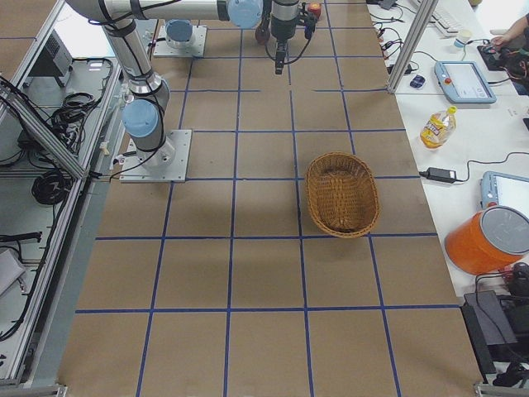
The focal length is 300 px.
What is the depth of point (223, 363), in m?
0.873
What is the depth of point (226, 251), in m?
1.037
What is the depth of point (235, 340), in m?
0.903
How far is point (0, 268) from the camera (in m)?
1.606
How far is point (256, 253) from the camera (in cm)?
103.4
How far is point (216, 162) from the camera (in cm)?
122.3
